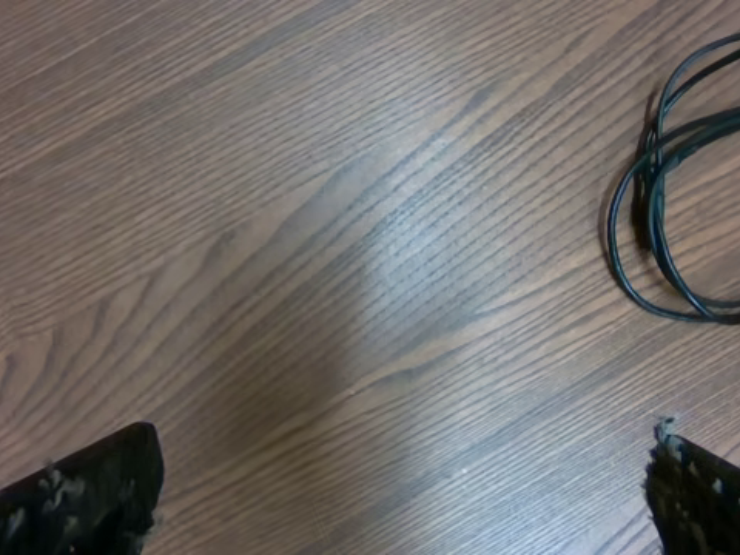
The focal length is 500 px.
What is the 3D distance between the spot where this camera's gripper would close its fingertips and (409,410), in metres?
0.23

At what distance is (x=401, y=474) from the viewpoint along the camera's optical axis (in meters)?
0.31

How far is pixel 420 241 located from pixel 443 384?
0.09 m

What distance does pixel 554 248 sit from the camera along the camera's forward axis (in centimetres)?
31.2

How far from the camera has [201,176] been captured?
1.017 ft

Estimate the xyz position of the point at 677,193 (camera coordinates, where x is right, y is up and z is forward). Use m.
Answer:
(0.202, 0.055, 0.311)

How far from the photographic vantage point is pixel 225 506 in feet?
1.03

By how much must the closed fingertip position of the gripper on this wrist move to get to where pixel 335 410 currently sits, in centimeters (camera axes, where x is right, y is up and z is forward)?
(-2.8, -4.9, 21.8)

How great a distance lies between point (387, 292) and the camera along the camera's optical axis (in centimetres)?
31.2

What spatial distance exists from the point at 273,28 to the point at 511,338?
24.1 cm

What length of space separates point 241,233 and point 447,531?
22.7 cm

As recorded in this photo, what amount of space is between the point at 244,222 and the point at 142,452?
23.0 centimetres

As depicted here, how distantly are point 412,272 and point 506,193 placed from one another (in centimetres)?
7.8

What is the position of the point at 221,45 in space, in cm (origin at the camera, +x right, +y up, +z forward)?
(-8.9, 14.0, 30.9)

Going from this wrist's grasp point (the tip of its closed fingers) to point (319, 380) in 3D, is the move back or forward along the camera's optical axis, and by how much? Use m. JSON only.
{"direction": "forward", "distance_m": 0.218}

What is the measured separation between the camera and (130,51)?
0.31 m

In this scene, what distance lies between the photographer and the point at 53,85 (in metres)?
0.31

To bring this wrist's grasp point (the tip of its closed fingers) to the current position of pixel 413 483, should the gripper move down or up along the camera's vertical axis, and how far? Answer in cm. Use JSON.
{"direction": "down", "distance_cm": 9.6}

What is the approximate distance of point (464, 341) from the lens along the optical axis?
31.3cm

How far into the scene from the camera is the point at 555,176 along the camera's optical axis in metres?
0.31

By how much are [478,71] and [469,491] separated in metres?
0.27

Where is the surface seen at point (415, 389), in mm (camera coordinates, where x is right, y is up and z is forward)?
(29, -70, 313)
